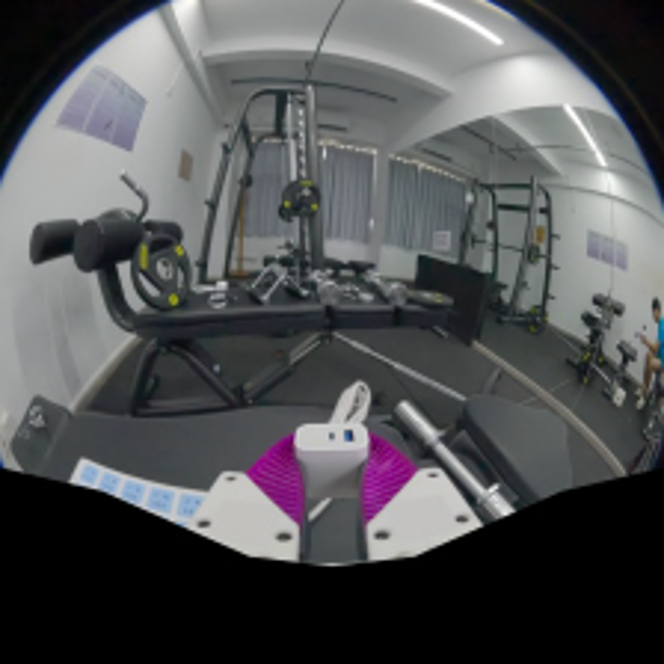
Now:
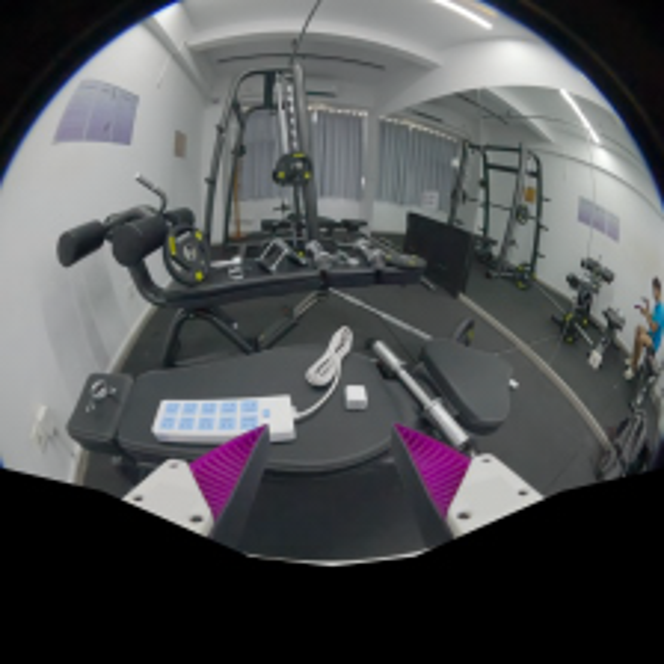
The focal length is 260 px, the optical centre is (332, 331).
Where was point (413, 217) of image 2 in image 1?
[423, 259]
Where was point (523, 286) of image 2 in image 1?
[535, 330]
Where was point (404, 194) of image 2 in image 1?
[412, 238]
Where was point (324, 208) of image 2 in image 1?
[331, 250]
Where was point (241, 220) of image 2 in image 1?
[244, 258]
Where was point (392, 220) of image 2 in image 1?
[400, 266]
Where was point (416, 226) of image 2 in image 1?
[427, 269]
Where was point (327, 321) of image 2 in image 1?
[329, 372]
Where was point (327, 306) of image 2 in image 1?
[330, 352]
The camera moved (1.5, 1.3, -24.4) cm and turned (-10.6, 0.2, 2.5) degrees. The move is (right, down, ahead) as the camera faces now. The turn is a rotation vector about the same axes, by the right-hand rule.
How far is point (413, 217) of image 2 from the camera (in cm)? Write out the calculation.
In image 1: (423, 259)
Lens distortion: too large to triangulate
Depth ≈ 292.3 cm
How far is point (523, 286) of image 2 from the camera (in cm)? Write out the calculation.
In image 1: (535, 330)
Lens distortion: too large to triangulate
Depth ≈ 289.1 cm
